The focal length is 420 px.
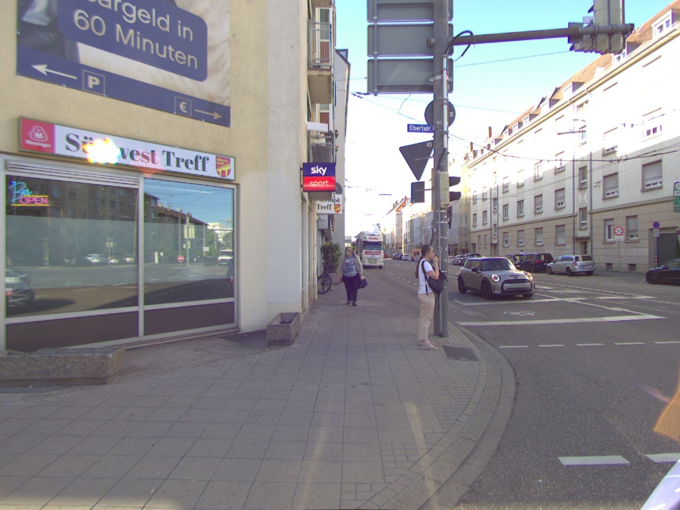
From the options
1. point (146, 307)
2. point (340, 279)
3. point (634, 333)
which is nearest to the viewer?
point (146, 307)

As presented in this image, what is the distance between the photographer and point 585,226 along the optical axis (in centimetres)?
3437

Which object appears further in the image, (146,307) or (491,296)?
(491,296)

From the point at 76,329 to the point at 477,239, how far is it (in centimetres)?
6015

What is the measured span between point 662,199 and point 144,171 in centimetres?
3059

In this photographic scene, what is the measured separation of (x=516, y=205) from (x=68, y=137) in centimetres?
4845

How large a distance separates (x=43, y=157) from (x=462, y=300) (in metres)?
12.2

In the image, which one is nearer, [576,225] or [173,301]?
[173,301]

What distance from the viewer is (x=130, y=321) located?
21.2 ft

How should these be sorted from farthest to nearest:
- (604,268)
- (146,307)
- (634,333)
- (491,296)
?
(604,268) → (491,296) → (634,333) → (146,307)

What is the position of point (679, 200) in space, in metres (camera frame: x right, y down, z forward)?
(19.55, -3.03, 23.60)

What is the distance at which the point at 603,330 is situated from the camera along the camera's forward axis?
26.6 ft

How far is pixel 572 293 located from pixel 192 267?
510 inches

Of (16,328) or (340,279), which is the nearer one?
(16,328)

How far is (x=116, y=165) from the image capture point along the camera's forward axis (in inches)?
245

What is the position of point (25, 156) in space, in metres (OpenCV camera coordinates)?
(-4.01, -1.21, 5.53)

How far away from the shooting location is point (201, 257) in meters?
7.28

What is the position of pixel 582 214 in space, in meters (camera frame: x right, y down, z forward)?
(20.50, -3.28, 34.95)

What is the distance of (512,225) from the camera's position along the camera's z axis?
4879 cm

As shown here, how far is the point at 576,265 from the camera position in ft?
96.1

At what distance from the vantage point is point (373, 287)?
57.3ft

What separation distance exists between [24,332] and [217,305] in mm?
2679

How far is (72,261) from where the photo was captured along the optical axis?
5945mm
